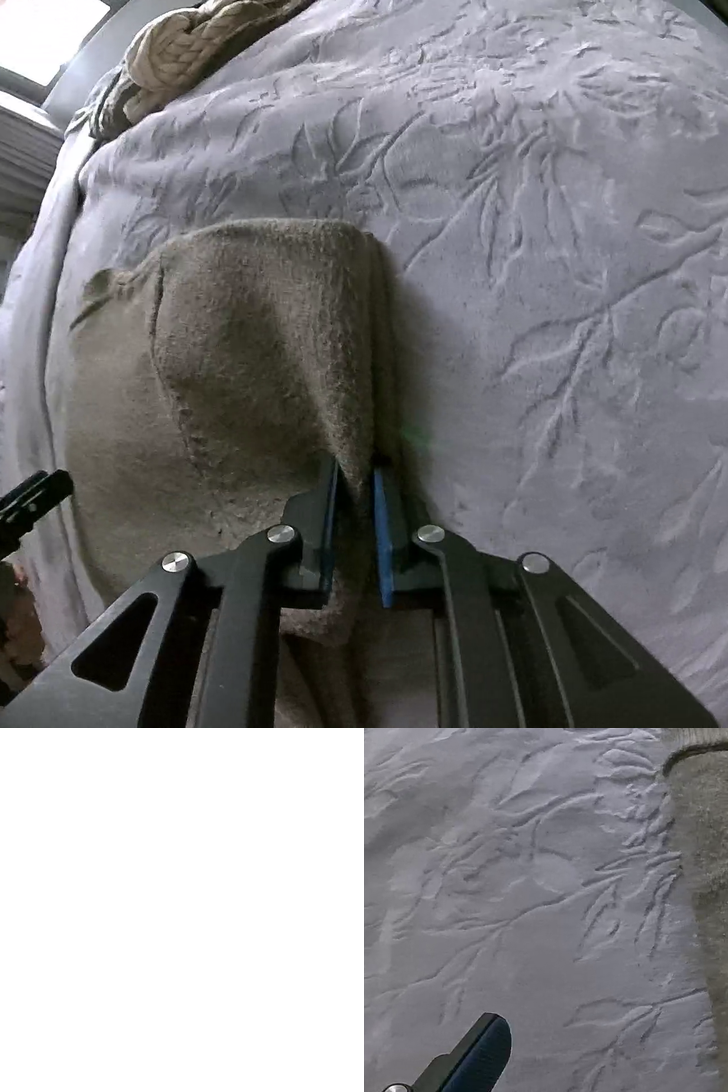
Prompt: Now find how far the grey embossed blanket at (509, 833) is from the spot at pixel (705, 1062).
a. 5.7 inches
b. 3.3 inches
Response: a

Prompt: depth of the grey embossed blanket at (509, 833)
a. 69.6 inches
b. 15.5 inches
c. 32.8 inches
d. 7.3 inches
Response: d

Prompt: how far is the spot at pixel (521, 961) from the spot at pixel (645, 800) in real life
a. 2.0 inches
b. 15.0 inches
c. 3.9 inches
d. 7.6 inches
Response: c

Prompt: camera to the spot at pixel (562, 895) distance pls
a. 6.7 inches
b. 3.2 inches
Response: a

